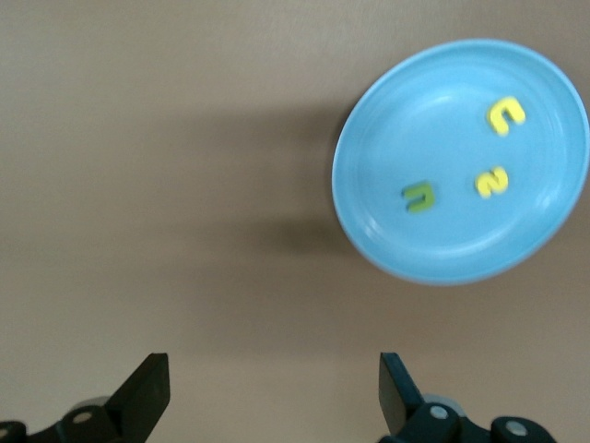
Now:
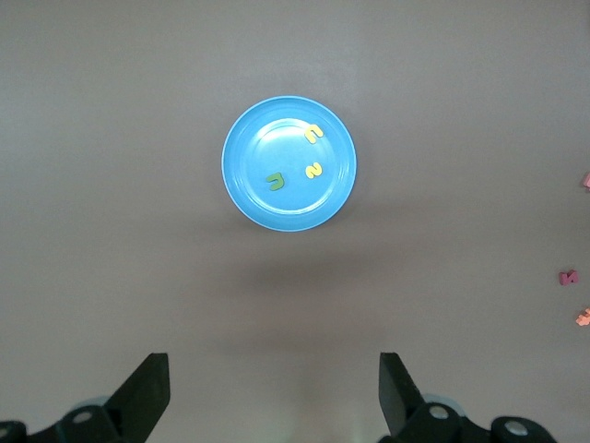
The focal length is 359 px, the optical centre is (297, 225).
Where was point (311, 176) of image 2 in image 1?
[485, 192]
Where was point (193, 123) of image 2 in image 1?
[278, 87]
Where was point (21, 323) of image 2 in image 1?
[22, 368]
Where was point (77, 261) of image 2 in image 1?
[91, 298]
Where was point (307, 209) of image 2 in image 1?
[464, 247]
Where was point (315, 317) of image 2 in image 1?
[444, 390]
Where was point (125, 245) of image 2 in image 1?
[162, 281]
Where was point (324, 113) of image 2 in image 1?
[543, 78]
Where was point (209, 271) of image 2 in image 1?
[290, 324]
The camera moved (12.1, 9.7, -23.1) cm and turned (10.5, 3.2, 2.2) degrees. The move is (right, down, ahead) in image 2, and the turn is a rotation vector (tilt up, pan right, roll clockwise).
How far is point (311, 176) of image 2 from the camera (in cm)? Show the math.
In image 1: (485, 192)
Lens distortion: small
Corrected for the turn = (485, 192) rotated by (-10.5, -3.2, -2.2) degrees = (460, 251)
Shift in x = 460 − 311 = 149 px
Pixels from centre = 460 − 297 = 163 px
Depth = (focal length × move right − pixels from centre × move ahead) ÷ shift = (359 × 12.1 − 163 × (-23.1)) ÷ 149 = (4343.9 − (-3765.3)) ÷ 149 = 8109.2 ÷ 149 = 54.4 cm
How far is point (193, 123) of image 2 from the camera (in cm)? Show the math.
In image 1: (278, 87)
Lens distortion: small
Corrected for the turn = (278, 87) rotated by (-10.5, -3.2, -2.2) degrees = (255, 159)
Shift in x = 255 − 193 = 62 px
Pixels from centre = 255 − 297 = -42 px
Depth = (focal length × move right − pixels from centre × move ahead) ÷ shift = (359 × 12.1 − (-42) × (-23.1)) ÷ 62 = (4343.9 − 970.2) ÷ 62 = 3373.7 ÷ 62 = 54.4 cm
